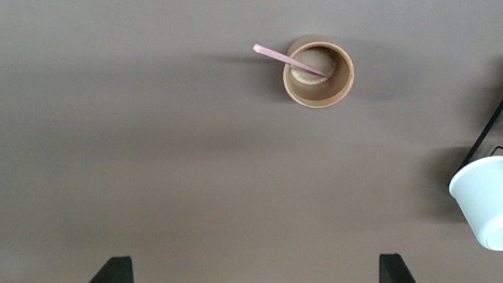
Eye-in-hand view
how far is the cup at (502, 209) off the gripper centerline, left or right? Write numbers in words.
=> two hundred seventy millimetres right
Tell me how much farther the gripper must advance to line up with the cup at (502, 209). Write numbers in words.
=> three hundred fifteen millimetres
